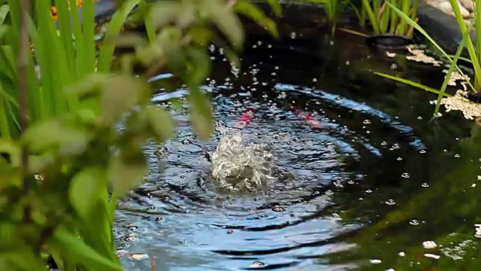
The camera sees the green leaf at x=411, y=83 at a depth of 2.5 meters.
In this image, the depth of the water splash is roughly 2.3 meters.
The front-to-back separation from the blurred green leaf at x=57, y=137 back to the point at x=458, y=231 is 0.8 meters.
